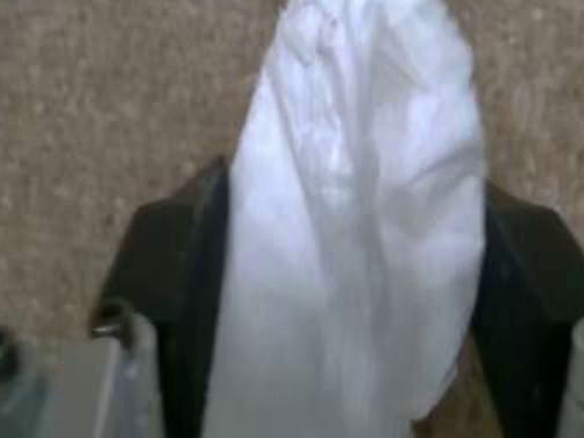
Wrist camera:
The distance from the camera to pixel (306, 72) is 4.3 in.
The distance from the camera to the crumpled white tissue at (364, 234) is 4.2 in.
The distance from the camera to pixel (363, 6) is 4.2 in.
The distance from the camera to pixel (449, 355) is 4.3 in.
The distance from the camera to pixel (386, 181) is 4.2 in.
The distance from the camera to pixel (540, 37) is 5.0 in.
